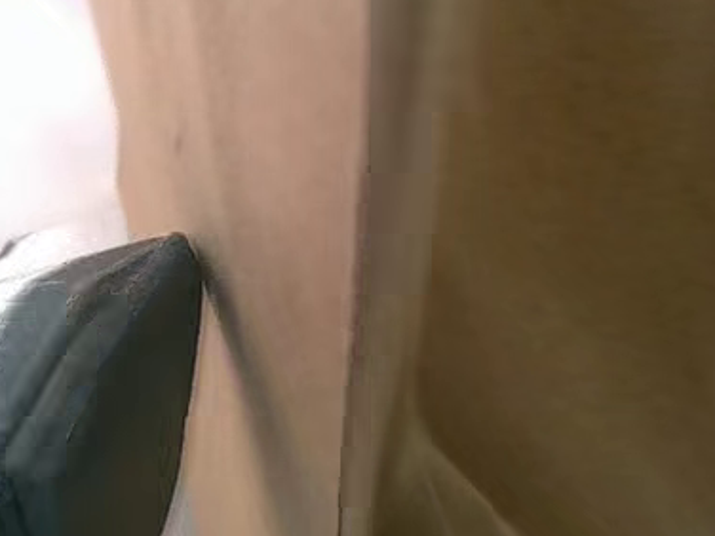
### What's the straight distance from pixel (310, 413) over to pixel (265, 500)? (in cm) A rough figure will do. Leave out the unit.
3

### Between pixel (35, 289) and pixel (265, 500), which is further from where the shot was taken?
pixel (265, 500)

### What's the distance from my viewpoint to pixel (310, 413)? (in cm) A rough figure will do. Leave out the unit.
7

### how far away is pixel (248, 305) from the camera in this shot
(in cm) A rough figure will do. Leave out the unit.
9

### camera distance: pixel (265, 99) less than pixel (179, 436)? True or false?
True.

